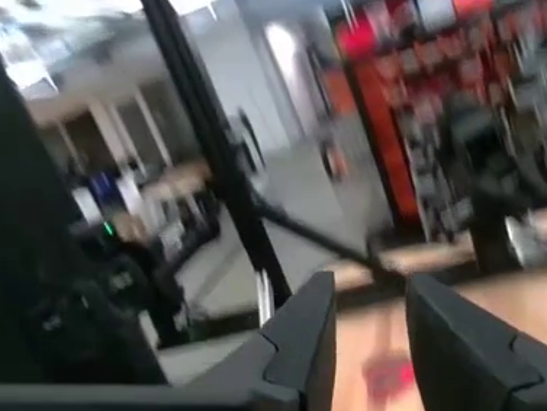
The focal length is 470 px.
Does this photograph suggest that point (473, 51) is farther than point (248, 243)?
Yes

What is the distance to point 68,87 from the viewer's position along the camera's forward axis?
5.042 metres

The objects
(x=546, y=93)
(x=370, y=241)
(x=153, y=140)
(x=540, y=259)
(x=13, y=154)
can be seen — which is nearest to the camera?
(x=540, y=259)

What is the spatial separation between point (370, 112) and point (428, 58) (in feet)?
1.492

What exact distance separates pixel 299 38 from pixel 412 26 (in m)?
2.946

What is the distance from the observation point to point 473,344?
6.6 cm

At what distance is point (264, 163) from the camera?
572.1 cm

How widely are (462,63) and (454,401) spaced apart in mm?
2272

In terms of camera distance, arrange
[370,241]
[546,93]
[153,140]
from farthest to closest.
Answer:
[153,140] → [370,241] → [546,93]

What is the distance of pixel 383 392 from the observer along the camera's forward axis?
1.825 ft

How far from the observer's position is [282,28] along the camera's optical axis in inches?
195.31

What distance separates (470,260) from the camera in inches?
28.29

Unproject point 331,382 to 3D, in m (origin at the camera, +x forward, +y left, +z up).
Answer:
(0.088, -0.011, -0.034)

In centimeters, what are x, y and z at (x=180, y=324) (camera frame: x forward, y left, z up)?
(89.8, 17.1, -22.3)

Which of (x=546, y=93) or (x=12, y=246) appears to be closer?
(x=12, y=246)

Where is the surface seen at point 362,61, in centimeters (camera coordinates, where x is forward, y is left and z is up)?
(242.7, -46.9, 75.5)

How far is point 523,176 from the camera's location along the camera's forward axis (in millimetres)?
491

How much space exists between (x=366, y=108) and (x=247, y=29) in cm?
309.8

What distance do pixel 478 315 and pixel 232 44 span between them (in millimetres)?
5575

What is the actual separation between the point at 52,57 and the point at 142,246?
4.854 meters

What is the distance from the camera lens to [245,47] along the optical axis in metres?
5.279

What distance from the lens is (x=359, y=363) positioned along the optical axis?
0.635 m

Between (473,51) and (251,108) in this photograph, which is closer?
(473,51)
